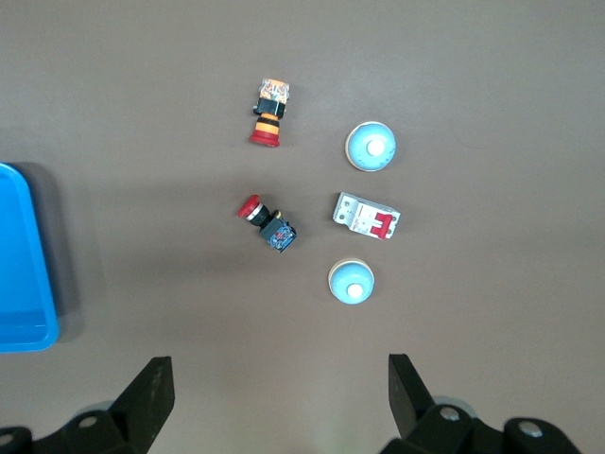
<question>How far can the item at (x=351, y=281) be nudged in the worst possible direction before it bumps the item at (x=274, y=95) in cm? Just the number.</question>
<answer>17.7</answer>
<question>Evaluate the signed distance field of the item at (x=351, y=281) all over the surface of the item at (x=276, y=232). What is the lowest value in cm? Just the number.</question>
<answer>6.9</answer>
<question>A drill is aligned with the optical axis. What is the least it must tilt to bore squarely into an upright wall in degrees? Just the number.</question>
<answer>76</answer>
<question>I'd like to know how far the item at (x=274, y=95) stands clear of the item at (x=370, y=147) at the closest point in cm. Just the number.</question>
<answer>8.3</answer>
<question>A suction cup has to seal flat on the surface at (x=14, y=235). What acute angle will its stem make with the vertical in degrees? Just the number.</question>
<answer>0</answer>
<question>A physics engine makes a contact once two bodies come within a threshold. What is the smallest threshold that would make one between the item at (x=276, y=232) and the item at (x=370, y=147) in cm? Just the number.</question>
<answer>11.1</answer>
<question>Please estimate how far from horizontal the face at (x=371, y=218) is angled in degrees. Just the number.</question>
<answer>6</answer>
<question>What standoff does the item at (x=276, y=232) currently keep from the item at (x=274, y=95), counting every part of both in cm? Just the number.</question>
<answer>6.4</answer>
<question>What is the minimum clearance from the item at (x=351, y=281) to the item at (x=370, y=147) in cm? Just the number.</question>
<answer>12.3</answer>
